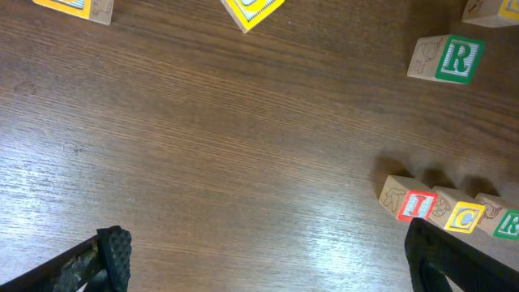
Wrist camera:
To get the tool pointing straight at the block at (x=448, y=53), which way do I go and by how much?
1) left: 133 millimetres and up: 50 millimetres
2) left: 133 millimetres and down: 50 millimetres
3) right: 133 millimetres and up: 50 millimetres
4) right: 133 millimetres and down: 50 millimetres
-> 3
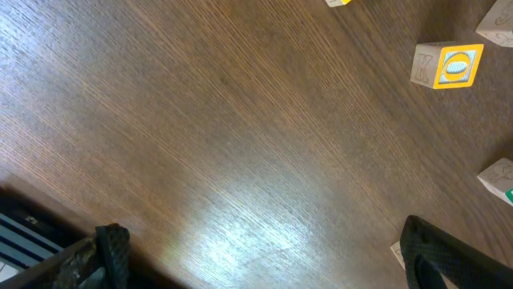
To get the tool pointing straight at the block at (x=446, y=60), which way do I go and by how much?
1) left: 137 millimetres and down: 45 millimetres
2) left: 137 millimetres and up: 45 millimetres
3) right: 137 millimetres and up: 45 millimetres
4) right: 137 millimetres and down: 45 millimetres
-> 3
